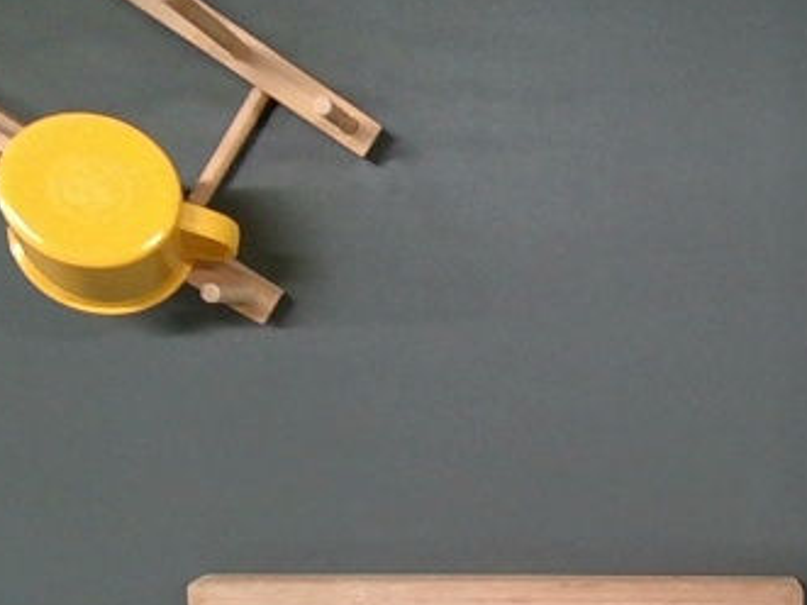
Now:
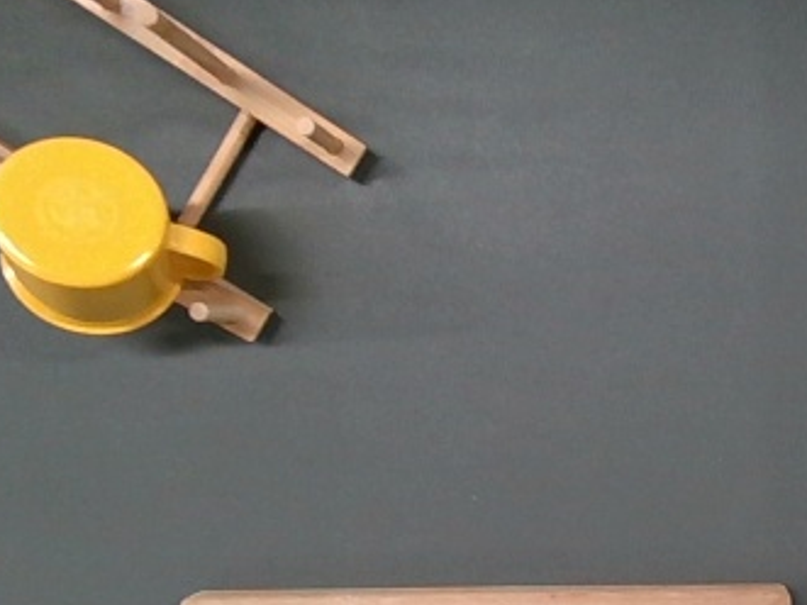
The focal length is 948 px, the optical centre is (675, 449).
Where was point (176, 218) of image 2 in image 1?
[188, 196]
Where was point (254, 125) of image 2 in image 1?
[267, 102]
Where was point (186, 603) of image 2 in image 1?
[193, 586]
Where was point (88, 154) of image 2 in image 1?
[101, 131]
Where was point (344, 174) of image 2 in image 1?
[359, 154]
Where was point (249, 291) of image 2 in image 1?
[261, 272]
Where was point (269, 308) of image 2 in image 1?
[281, 290]
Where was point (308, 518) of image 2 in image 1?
[317, 503]
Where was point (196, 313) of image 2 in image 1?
[207, 294]
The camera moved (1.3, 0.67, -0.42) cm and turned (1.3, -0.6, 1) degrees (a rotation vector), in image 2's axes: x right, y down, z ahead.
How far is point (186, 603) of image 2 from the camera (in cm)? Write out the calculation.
In image 1: (193, 586)
Lens distortion: small
Without the rotation = (193, 586) rotated by (-1.3, 0.6, -1) degrees = (206, 616)
Disparity in x = 206 - 186 = 20 px
Pixels from centre = 206 - 675 = -469 px
Depth = (focal length * move right - pixels from centre * move ahead) / disparity = (948 * 1.3 - (-469) * (-0.42)) / 20 = (1232.4 - 196.98) / 20 = 1035.42 / 20 = 51.8 cm
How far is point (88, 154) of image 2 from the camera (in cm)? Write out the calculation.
In image 1: (101, 131)
Lens distortion: small
Without the rotation = (101, 131) rotated by (-1.3, 0.6, -1) degrees = (113, 166)
Disparity in x = 113 - 88 = 25 px
Pixels from centre = 113 - 675 = -562 px
Depth = (focal length * move right - pixels from centre * move ahead) / disparity = (948 * 1.3 - (-562) * (-0.42)) / 25 = (1232.4 - 236.04) / 25 = 996.36 / 25 = 39.9 cm
